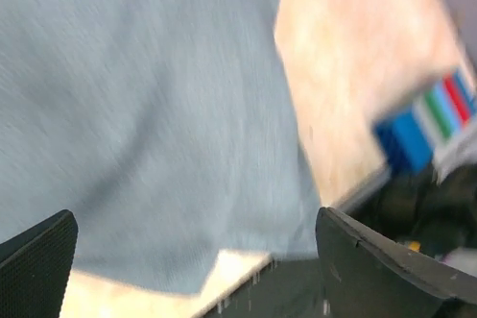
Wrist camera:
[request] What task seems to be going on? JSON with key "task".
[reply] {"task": "handling a cloth, perhaps to pick it up or fold it"}
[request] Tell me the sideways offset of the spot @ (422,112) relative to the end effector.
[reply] Just about 0.265 m to the right.
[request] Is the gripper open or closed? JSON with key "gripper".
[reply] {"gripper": "open"}
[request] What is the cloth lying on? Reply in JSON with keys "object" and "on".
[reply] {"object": "cloth", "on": "light wood-coloured surface"}
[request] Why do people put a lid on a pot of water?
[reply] So it boils faster
